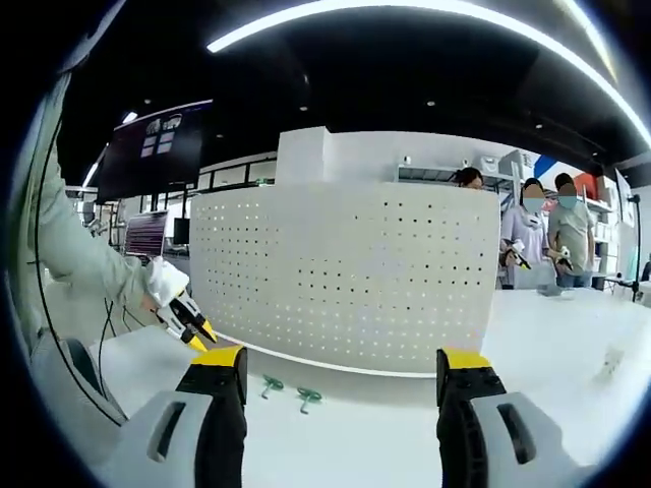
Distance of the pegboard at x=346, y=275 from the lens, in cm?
~38.2 centimetres.
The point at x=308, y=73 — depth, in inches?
~72.5 inches.
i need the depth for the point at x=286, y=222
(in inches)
~15.9 inches.
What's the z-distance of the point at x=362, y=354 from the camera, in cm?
~38.7 centimetres.
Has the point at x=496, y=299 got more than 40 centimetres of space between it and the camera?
Yes.
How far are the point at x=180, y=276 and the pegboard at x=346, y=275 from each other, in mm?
~295 millimetres.
